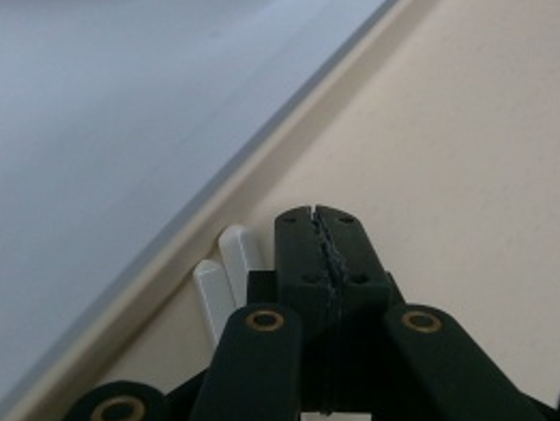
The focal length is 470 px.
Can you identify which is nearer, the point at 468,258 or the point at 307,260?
the point at 307,260

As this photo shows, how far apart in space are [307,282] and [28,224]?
78 mm

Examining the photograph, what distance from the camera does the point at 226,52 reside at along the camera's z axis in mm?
141

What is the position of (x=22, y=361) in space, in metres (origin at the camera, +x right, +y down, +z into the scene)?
(-0.059, 0.035, 0.105)

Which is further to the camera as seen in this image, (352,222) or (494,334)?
(494,334)

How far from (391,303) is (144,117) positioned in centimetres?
8.8

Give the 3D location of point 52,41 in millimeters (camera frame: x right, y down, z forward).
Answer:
(-66, -49, 134)

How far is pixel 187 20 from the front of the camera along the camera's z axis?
14.3 centimetres

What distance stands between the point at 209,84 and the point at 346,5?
0.06 metres

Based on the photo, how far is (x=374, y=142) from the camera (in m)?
0.13

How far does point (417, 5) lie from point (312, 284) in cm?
11.1

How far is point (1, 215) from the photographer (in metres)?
0.12

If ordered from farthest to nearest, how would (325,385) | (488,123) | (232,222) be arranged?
(488,123) → (232,222) → (325,385)

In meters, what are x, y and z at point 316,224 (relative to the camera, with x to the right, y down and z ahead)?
(0.007, 0.003, 0.096)

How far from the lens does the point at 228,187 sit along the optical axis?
11.7cm

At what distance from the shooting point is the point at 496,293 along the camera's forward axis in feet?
0.41

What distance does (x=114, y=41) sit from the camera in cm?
13.7

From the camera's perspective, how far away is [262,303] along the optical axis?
7.4 cm

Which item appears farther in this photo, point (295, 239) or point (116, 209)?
point (116, 209)

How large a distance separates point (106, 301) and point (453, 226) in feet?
0.30

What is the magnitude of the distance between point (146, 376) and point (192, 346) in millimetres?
12

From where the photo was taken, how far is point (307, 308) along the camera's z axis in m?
0.08

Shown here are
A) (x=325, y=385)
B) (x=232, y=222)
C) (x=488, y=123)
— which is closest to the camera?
(x=325, y=385)
